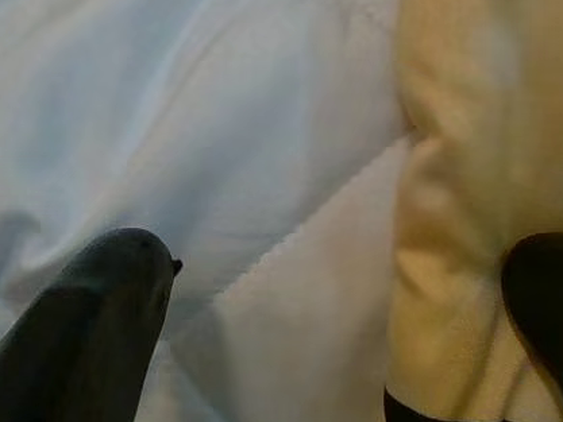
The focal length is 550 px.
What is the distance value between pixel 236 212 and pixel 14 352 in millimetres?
58

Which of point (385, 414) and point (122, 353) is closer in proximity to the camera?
point (122, 353)

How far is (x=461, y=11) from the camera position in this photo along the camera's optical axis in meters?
0.092

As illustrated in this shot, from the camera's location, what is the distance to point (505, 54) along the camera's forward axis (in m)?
0.091

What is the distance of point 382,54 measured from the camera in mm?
118

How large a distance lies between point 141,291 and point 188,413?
0.048m

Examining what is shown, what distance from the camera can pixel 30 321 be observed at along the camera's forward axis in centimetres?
6.9

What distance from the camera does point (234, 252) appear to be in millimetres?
117

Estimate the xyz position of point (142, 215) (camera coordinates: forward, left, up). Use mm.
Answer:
(115, 29, -1)

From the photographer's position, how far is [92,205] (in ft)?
0.380

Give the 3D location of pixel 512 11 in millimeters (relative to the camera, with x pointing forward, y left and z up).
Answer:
(89, -39, 33)

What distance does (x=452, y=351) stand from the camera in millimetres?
95

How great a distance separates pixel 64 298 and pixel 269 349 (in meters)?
0.053

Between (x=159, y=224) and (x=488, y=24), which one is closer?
(x=488, y=24)

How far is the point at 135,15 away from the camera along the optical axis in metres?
0.133

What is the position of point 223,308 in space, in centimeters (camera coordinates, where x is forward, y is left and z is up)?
(11.8, 1.2, -2.1)

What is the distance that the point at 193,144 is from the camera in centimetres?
11.6

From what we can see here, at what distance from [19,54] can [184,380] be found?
0.086m

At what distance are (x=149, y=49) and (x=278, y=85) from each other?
33mm

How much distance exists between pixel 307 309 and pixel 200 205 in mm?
31

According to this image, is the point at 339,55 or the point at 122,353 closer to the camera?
the point at 122,353
